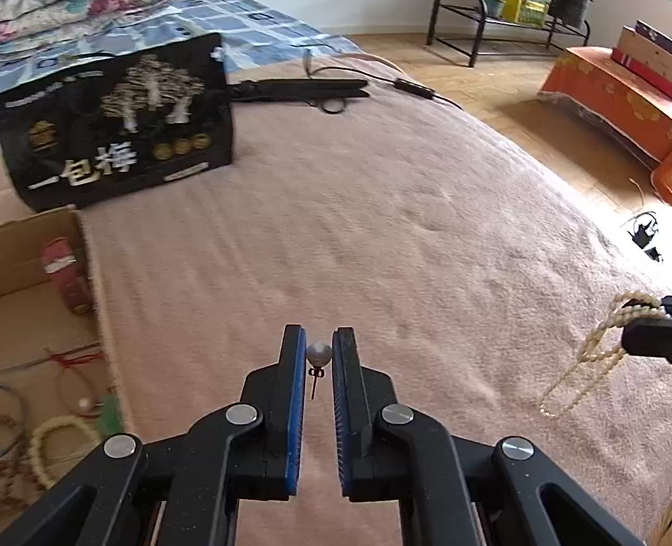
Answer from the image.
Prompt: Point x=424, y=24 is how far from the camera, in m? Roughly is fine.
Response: 1.96 m

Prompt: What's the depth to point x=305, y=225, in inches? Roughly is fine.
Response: 14 in

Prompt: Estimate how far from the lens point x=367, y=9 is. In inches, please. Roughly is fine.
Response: 68 in

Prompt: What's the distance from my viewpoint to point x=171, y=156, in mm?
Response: 349 mm

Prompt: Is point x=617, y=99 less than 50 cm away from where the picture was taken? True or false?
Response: False

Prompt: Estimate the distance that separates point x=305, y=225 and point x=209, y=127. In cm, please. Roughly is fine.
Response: 14 cm

